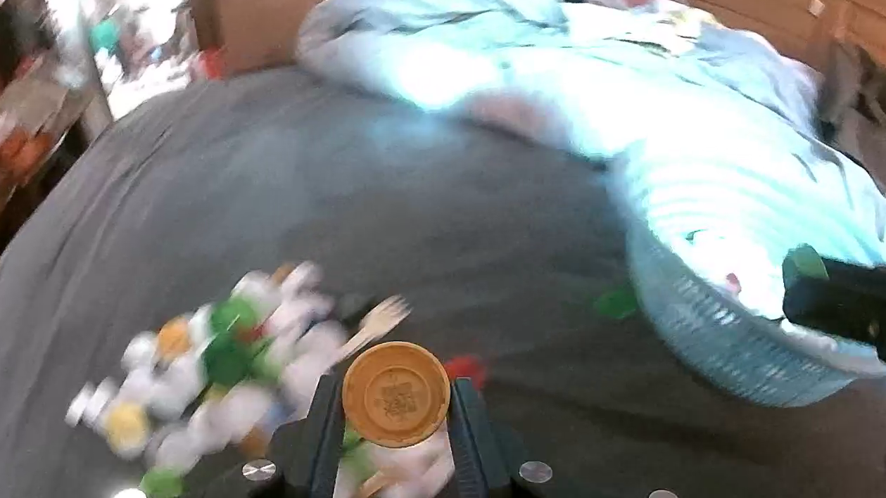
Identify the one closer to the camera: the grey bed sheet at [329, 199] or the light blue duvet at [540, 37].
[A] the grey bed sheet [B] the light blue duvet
[A] the grey bed sheet
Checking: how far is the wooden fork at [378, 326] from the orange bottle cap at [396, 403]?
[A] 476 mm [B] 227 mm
[B] 227 mm
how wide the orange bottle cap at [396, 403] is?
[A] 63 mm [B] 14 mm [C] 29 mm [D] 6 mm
[C] 29 mm
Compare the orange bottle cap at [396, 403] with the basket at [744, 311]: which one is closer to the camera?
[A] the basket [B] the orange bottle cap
[B] the orange bottle cap
